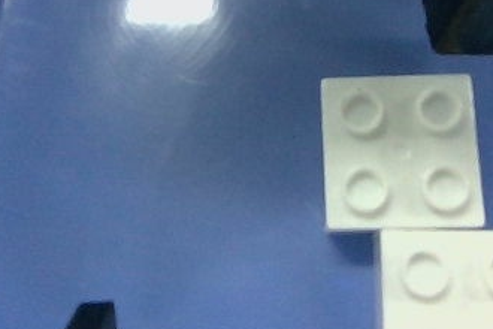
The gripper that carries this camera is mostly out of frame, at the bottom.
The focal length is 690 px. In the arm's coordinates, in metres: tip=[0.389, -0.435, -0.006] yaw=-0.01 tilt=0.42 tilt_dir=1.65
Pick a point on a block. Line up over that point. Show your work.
Block: at (399, 139)
Spot straight below the gripper: (323, 314)
Gap right in the picture ≈ 0.017 m
Gap up in the picture ≈ 0.035 m
Picture right, in the arm's axes = (cos(yaw), sin(yaw)) = (cos(-0.01), sin(-0.01)) = (1.000, -0.010)
Picture up, in the arm's axes = (-sin(yaw), cos(yaw)) = (0.010, 1.000)
Move = gap right × picture right + gap up × picture up = 0.017 × (1.000, -0.010) + 0.035 × (0.010, 1.000) = (0.017, 0.035) m
Goal = tip + move = (0.389, -0.435) + (0.017, 0.035) = (0.406, -0.400) m
Distance to move = √(0.017² + 0.035²) = 0.039 m
Lined up before moving (within 0.02 m)? 0.039 ≥ 0.02, so no
